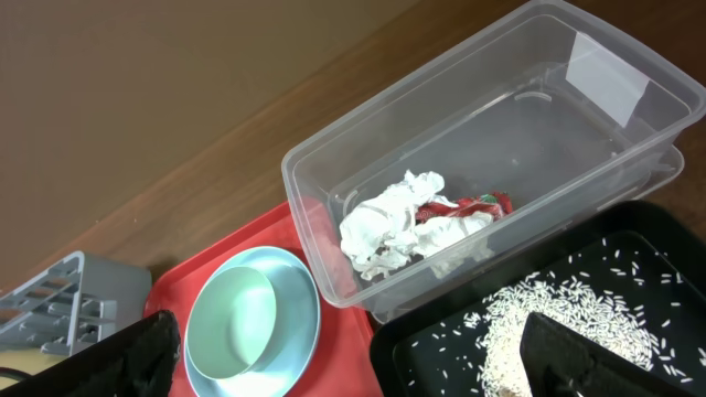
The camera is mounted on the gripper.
Could you estimate how far the black tray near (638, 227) is from the fingertips of the gripper? No need to be exact. 13 inches
